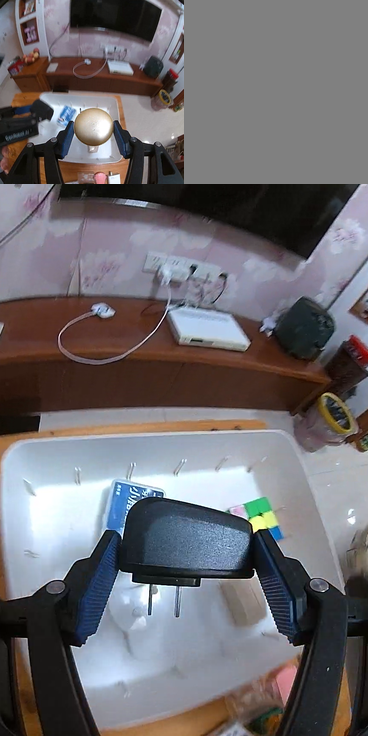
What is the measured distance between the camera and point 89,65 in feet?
3.464

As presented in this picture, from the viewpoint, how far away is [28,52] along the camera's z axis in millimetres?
920

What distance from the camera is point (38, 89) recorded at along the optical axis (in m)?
0.988

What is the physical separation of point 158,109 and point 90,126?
146.8cm

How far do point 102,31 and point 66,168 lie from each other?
1.242 m

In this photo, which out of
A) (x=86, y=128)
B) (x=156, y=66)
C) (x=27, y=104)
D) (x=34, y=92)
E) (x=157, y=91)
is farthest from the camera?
(x=157, y=91)

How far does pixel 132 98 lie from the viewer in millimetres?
1242

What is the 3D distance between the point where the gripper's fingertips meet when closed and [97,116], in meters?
0.028

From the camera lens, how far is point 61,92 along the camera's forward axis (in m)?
1.211

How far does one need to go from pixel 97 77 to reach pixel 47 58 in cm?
71.6

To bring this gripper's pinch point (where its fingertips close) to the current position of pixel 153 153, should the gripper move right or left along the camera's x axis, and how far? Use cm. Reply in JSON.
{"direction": "right", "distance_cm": 4.9}

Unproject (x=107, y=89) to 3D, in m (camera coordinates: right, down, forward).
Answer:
(0.209, -0.033, 1.172)

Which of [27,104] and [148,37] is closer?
[27,104]

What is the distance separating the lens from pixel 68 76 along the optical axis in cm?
98.1

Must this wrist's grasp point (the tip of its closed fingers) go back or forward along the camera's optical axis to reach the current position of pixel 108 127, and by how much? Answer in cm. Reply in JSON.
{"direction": "back", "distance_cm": 2.9}

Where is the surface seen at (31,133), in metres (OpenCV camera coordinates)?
(-0.074, 0.048, 0.079)

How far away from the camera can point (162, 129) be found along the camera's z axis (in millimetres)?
923

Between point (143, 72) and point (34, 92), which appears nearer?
point (34, 92)

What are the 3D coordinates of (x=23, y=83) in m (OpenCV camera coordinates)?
(-0.876, -0.138, 0.871)

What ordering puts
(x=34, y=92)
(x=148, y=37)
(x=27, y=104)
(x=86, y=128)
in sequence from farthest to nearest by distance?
(x=148, y=37), (x=34, y=92), (x=27, y=104), (x=86, y=128)

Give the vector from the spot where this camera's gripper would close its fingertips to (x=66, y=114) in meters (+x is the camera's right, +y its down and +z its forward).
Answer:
(-0.105, 0.036, 0.199)

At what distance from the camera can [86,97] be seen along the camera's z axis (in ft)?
1.091

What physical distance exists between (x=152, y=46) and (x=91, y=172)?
4.913 feet

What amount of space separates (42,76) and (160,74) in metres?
1.828

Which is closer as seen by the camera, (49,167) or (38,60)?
(49,167)

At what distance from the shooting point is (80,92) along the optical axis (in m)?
1.222

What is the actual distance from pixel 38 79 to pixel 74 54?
59.7 centimetres
